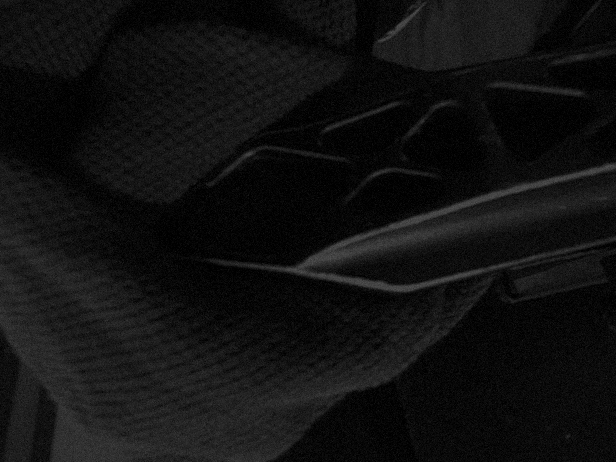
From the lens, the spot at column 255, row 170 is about 0.061 m away.
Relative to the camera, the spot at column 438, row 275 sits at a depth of 0.057 m.
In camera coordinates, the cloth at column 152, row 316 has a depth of 0.053 m.
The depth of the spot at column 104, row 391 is 0.056 m.
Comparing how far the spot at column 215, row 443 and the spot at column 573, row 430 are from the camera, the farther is the spot at column 573, row 430.
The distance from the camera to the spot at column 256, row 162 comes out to 0.061 m.
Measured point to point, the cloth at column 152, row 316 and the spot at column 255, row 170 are 0.026 m apart.
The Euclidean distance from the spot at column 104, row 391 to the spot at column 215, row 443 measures 0.018 m.
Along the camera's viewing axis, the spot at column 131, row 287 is 0.053 m out.
